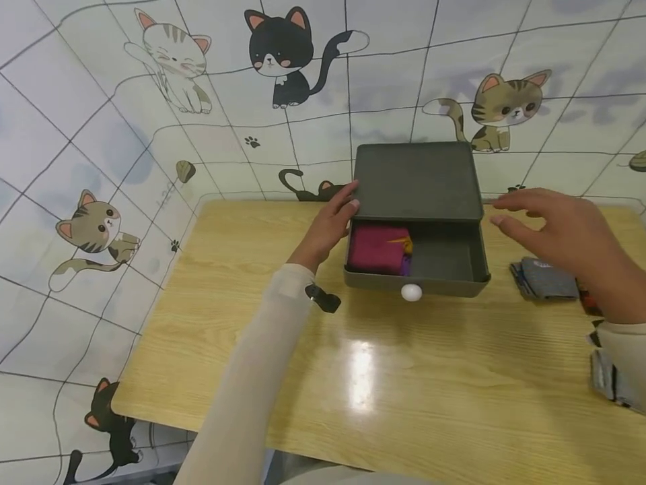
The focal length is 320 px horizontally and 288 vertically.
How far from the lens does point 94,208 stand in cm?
50.9

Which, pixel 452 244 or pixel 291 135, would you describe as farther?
pixel 291 135

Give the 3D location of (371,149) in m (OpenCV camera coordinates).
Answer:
(0.090, -0.193, 0.615)

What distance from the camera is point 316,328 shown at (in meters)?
0.64

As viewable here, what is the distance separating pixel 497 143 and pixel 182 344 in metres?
0.77

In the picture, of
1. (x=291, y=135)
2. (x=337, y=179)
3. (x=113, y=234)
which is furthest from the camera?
(x=337, y=179)

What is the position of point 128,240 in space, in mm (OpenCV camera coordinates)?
(-377, -4, 586)

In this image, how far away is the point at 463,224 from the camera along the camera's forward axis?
57.5 centimetres

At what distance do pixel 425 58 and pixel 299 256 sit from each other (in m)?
0.39

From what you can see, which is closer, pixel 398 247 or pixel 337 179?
pixel 398 247

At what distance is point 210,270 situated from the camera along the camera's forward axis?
747 mm

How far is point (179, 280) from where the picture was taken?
0.72 meters

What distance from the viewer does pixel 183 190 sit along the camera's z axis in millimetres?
748

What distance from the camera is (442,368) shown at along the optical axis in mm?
569

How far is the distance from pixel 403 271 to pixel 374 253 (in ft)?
0.18

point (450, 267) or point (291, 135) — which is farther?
point (291, 135)

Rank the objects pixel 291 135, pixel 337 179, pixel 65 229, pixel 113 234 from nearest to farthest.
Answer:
pixel 65 229
pixel 113 234
pixel 291 135
pixel 337 179

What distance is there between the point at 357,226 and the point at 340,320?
219mm

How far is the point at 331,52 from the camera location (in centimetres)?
50.3

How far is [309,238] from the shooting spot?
50.6cm

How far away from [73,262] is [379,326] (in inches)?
21.51

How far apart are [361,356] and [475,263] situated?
0.26m

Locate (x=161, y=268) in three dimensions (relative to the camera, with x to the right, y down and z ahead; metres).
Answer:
(-0.366, 0.066, 0.694)
